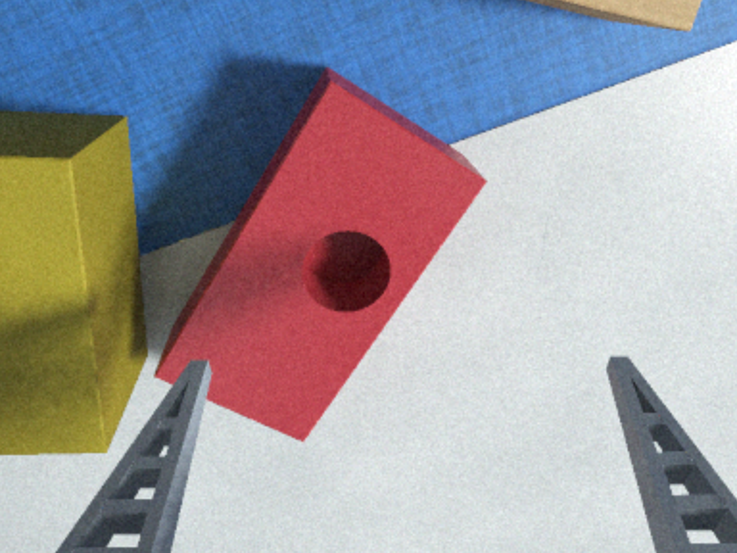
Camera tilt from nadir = 25 degrees
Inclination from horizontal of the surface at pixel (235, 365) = 0 degrees
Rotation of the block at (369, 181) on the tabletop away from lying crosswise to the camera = 58 degrees
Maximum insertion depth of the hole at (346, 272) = 0.019m
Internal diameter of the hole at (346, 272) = 0.023m
